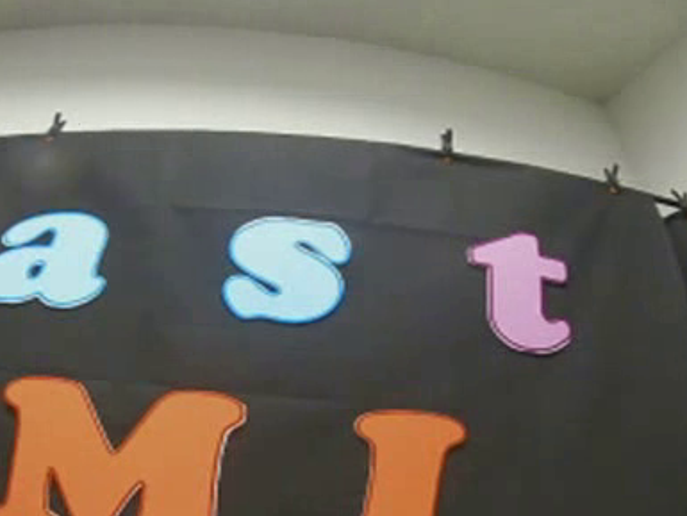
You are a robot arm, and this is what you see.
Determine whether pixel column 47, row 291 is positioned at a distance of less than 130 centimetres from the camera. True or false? true
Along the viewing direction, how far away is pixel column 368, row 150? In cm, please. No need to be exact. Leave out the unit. 118
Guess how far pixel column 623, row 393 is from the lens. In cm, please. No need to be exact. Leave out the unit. 98
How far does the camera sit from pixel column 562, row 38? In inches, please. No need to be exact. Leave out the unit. 77
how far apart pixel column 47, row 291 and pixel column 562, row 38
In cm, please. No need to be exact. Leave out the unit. 198
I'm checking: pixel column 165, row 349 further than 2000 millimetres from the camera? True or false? false
